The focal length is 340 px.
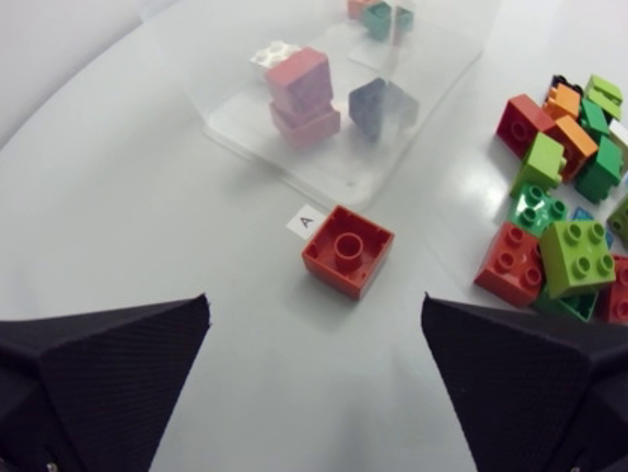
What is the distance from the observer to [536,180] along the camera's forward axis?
158mm

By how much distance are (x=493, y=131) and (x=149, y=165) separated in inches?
9.63

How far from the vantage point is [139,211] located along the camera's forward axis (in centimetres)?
20.4

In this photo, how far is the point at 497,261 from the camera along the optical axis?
14.4cm

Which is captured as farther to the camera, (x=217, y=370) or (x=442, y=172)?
(x=442, y=172)

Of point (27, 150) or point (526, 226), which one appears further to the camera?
point (27, 150)

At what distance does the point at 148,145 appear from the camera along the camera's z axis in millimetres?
232

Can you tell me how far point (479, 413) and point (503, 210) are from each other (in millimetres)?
145

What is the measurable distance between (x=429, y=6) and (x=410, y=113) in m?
0.07

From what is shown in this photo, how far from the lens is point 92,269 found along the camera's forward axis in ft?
0.62

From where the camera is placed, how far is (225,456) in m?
0.14

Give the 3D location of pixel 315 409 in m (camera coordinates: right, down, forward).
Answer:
(0.001, 0.080, 0.143)

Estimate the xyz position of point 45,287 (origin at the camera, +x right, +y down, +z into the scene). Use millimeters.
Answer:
(-189, 39, 185)

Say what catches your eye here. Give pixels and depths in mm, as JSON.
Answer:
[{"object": "lone red brick", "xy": [348, 251], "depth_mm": 165}]

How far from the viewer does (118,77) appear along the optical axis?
0.950 feet

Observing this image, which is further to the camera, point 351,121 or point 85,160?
point 85,160

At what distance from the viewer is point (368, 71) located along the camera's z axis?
10.6 centimetres

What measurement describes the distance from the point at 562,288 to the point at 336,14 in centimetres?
14.0
